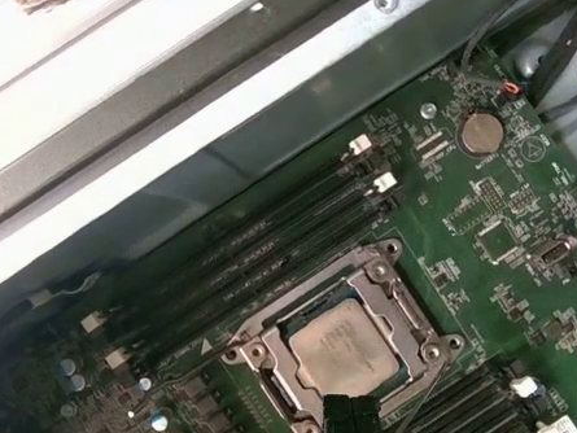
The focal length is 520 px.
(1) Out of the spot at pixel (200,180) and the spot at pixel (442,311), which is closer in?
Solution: The spot at pixel (200,180).
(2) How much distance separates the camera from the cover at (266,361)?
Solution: ~0.248 metres.
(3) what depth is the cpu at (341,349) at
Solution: ~0.241 metres.
